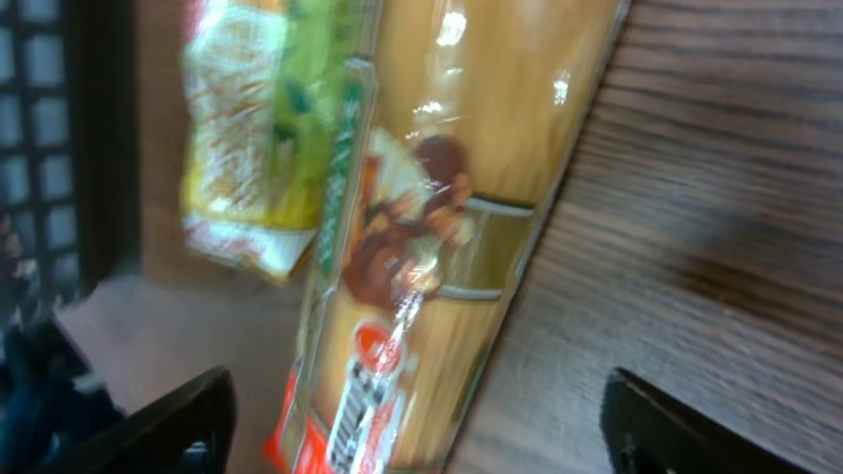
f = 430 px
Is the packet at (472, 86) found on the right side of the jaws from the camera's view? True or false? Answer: true
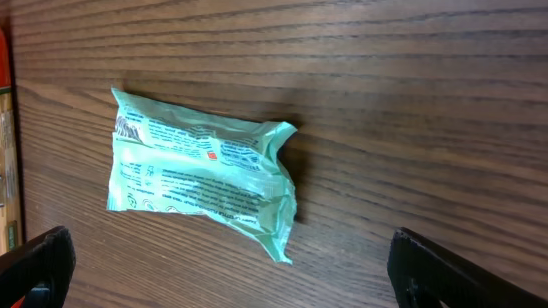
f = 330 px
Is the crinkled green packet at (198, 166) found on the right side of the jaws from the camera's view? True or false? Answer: false
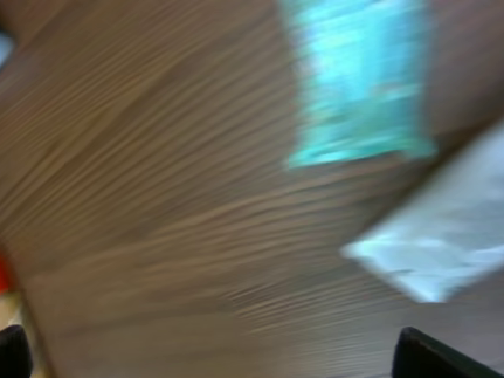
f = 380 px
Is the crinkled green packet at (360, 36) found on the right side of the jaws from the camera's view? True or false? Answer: true
